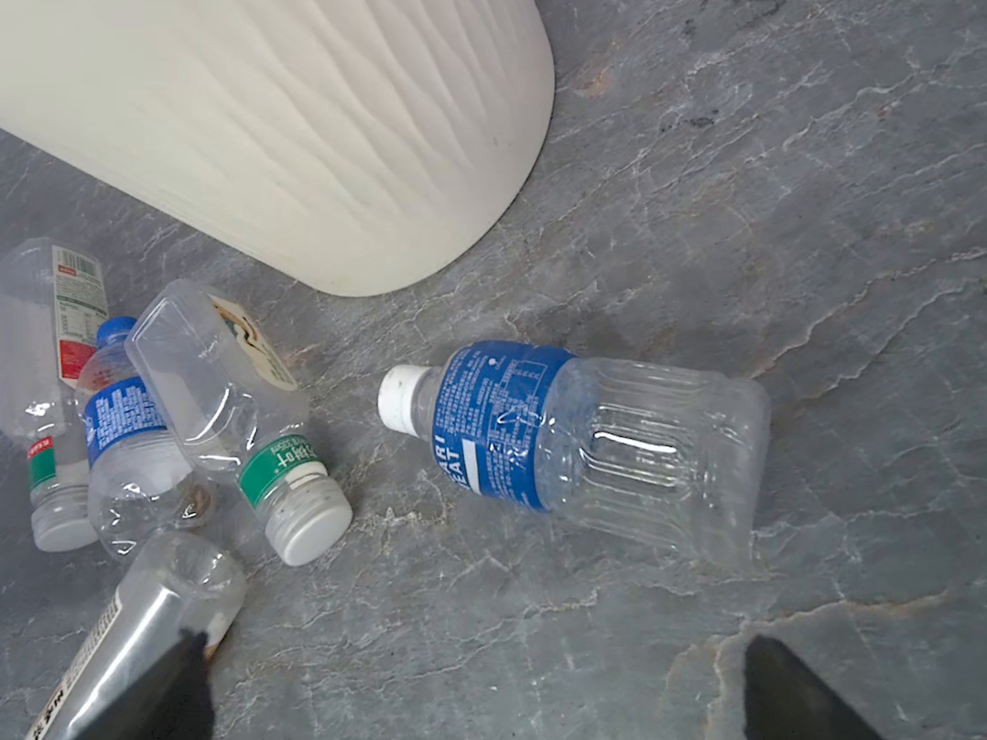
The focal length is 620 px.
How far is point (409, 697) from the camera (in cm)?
28.3
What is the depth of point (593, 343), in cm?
29.8
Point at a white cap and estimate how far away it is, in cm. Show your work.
Location: (310, 519)
Edge pixels: (286, 494), (330, 546)
Size in the image = sqrt((330 - 286)^2 + (546 - 494)^2) = 68 px
True size: about 3.4 cm
Depth = focal length * true size / size in the image = 620 * 3.4 / 68 = 31.0 cm
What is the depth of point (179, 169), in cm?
24.1
